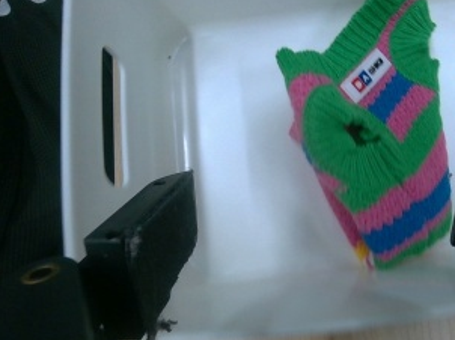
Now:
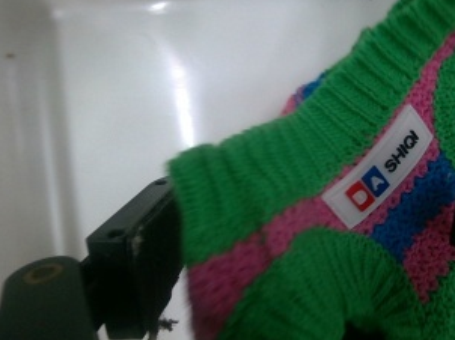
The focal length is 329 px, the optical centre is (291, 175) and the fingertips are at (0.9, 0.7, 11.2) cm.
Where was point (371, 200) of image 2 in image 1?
[364, 87]
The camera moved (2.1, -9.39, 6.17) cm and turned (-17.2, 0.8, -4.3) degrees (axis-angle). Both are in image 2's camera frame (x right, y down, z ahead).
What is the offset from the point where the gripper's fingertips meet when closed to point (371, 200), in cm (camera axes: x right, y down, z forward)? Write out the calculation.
Match in image 1: (364, 87)
Lens distortion: small
With the camera's turn undone = (364, 87) rotated by (17.2, -0.8, 4.3) degrees = (380, -25)
Shift in y = -25 - 200 = -225 px
Pixels from centre = -25 - 175 = -200 px
Depth = (focal length × move down - pixels from centre × move ahead) / shift = (329 × (-9.39) - (-200) × 6.17) / (-225) = (-3089.31 - (-1234)) / (-225) = -1855.31 / (-225) = 8.2 cm
Right of the camera = (x - centre x) × depth / focal length = (371 - 291) × 8.2 / 329 = 2.0 cm
Down from the camera = (y - centre y) × depth / focal length = (200 - 175) × 8.2 / 329 = 0.6 cm
Offset = (right, down, depth) - fingertips = (2.0, 0.6, 8.2) - (0.9, 0.7, 11.2) = (1.1, -0.1, -3.0) cm
Between the fingers? maybe
